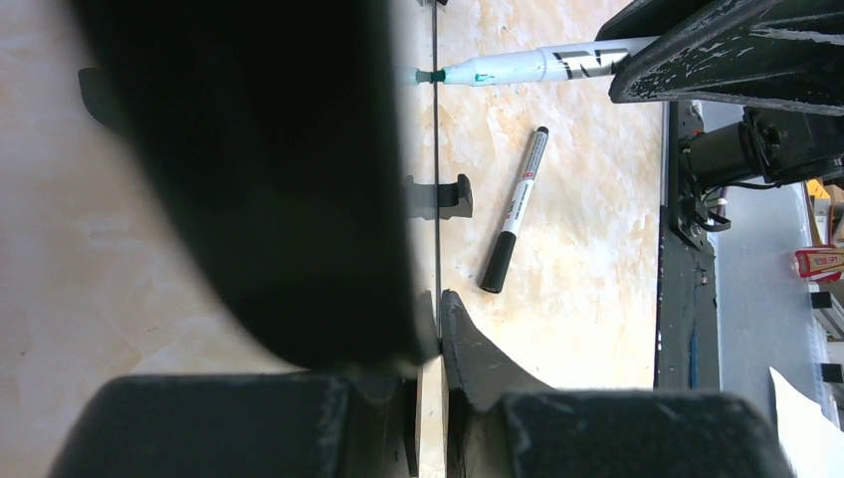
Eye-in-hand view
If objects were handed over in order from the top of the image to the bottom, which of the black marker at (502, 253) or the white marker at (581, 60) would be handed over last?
the black marker

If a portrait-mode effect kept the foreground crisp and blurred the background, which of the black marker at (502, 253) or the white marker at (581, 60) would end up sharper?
the white marker

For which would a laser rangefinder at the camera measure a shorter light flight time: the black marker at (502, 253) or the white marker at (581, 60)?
the white marker

